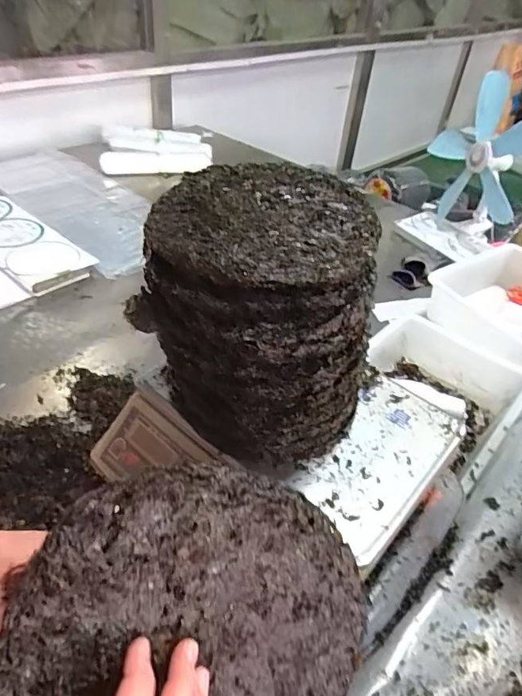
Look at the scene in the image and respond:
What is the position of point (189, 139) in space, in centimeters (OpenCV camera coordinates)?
(-27.8, -81.6, 190.1)

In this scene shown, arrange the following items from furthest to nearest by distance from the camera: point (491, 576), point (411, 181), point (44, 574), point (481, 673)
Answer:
point (411, 181), point (491, 576), point (481, 673), point (44, 574)

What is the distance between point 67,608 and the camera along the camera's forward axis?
25.1 centimetres

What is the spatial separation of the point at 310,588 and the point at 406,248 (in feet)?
4.453

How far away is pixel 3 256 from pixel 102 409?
564 mm

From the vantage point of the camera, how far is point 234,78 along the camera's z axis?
2581 millimetres

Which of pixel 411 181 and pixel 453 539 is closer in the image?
pixel 453 539

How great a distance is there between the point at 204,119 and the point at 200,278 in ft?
7.072

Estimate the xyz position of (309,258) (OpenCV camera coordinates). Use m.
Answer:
(0.040, -0.074, 0.403)

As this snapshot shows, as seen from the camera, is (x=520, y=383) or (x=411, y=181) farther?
(x=411, y=181)

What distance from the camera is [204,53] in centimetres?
233.5

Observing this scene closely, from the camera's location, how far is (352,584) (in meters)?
0.301

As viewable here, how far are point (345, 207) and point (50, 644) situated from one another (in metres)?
0.417

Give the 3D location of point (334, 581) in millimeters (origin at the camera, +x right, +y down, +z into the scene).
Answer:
(46, 147, 299)

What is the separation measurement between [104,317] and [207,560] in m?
0.862

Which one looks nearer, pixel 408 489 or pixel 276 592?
pixel 276 592

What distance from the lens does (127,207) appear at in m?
1.464

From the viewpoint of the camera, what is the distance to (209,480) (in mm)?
279

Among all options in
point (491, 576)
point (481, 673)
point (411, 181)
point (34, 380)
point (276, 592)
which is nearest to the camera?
point (276, 592)

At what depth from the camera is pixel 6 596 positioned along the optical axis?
245mm

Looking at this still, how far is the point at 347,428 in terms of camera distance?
1.774 ft

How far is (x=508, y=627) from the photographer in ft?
1.629

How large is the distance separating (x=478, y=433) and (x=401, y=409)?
43.0 centimetres
